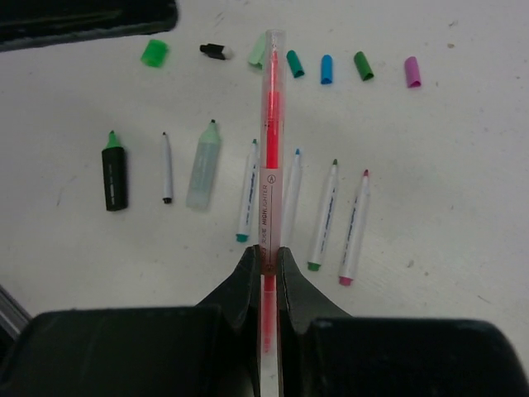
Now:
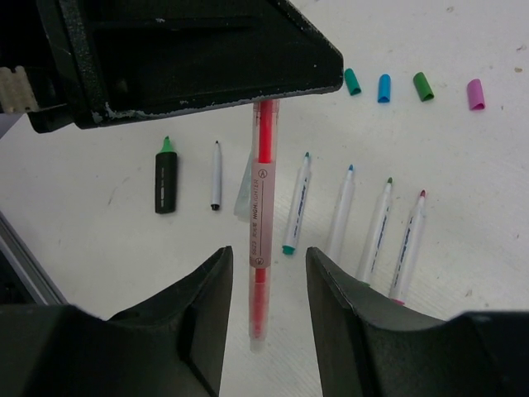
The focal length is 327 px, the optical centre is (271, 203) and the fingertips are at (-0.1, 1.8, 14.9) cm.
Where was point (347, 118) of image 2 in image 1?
[292, 102]
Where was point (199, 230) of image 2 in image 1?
[153, 225]
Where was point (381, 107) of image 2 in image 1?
[324, 89]
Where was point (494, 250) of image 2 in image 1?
[432, 222]
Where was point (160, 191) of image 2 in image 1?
[110, 188]
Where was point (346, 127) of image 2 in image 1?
[291, 111]
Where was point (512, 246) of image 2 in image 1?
[447, 217]
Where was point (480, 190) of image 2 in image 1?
[419, 166]
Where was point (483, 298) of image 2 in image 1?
[423, 267]
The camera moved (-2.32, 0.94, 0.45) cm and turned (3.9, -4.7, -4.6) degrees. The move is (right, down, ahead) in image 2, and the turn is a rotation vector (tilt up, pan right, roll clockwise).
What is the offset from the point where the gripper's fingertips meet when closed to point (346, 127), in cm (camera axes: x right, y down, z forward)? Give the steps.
Same point in image 1: (291, 111)
Lens distortion: small
Corrected for the turn = (291, 111) rotated by (-3.9, 4.7, 4.6) degrees = (324, 137)
Disparity in x = 324 − 346 = -22 px
Pixels from centre = 324 − 271 = 53 px
Depth = (focal length × move right − pixels from centre × move ahead) ÷ disparity = (327 × (-2.32) − 53 × 0.45) ÷ (-22) = (-758.64 − 23.85) ÷ (-22) = -782.49 ÷ (-22) = 35.6 cm
Right of the camera = (x − centre x) × depth ÷ focal length = (346 − 271) × 35.6 ÷ 327 = 8.2 cm
Down from the camera = (y − centre y) × depth ÷ focal length = (127 − 203) × 35.6 ÷ 327 = -8.3 cm
From the fingertips = (right, down, depth) − fingertips = (8.2, -8.3, 35.6) − (-0.1, 1.8, 14.9) = (8.3, -10.1, 20.7) cm
Is that point where the fingertips would close? no
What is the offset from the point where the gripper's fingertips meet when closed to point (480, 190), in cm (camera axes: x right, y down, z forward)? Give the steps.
Same point in image 1: (419, 166)
Lens distortion: small, but the point shifts too little to triangulate reliably
Depth ≈ 29.6 cm
Right of the camera ≈ 19.3 cm
Down from the camera ≈ -1.2 cm
From the fingertips = (right, down, depth) − fingertips = (19.3, -1.2, 29.6) − (-0.1, 1.8, 14.9) = (19.4, -3.0, 14.7) cm
Is that point where the fingertips would close? no
